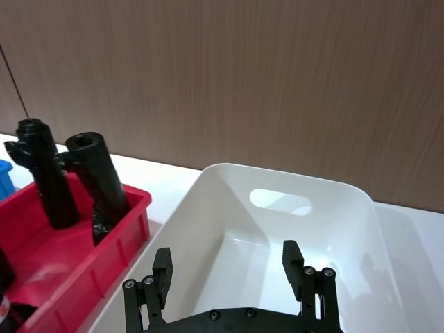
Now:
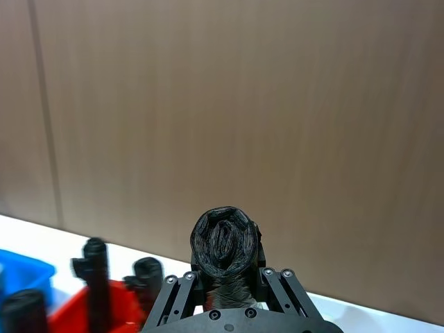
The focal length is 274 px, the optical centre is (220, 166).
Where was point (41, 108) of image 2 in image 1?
out of view
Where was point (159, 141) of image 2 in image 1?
[113, 13]
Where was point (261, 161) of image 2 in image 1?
[237, 25]
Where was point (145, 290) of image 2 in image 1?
[85, 166]
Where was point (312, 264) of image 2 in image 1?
[302, 154]
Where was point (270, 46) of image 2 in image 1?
out of view
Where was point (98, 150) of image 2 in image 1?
[47, 36]
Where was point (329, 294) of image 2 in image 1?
hidden
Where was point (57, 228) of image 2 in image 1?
hidden
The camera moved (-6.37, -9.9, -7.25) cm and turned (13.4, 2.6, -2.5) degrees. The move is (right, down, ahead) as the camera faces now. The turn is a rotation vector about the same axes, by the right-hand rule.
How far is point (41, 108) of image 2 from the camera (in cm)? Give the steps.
Same point in image 1: out of view, so can't triangulate
Depth ≈ 60.9 cm
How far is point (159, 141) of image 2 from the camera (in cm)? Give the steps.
Same point in image 1: (113, 13)
Lens distortion: small
Corrected for the turn = (113, 13) rotated by (-13.4, -2.6, 2.5) degrees = (114, 82)
Shift in y = 82 - 141 = -59 px
Pixels from centre = 82 - 166 = -84 px
Depth = (focal length * move down - pixels from centre * move ahead) / shift = (274 * (-9.9) - (-84) * (-7.25)) / (-59) = (-2712.6 - 609) / (-59) = -3321.6 / (-59) = 56.3 cm
